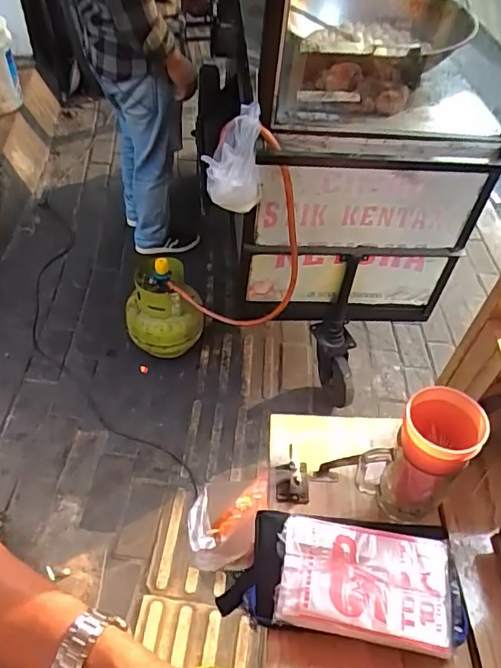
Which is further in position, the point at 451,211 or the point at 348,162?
the point at 451,211

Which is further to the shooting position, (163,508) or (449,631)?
(163,508)

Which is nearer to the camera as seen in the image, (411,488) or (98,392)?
(411,488)

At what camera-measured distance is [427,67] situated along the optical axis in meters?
1.239

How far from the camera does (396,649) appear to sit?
1.667 ft

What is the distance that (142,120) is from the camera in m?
1.567

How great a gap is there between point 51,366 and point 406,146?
1223 mm

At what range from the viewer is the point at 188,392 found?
1667 mm

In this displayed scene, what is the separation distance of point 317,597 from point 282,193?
900 mm

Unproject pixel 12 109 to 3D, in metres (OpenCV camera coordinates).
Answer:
(-0.993, -0.936, 2.179)

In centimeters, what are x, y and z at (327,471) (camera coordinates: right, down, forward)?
(9.4, 16.7, 63.8)

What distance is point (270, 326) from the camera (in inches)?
67.30

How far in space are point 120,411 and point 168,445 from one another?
0.665 ft

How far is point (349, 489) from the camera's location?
24.55 inches

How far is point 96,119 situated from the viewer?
249.7cm

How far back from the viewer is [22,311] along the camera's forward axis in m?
1.782

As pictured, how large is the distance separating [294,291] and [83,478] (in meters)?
0.794

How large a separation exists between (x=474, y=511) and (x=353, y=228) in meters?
0.821

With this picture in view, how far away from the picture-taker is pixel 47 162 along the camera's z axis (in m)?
2.395

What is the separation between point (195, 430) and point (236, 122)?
34.26 inches

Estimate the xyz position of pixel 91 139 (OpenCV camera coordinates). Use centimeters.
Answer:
(-74.1, -90.8, 243.5)

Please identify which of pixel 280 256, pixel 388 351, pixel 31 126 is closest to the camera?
pixel 280 256

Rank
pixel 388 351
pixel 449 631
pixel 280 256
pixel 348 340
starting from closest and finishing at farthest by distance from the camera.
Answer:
pixel 449 631 → pixel 280 256 → pixel 348 340 → pixel 388 351
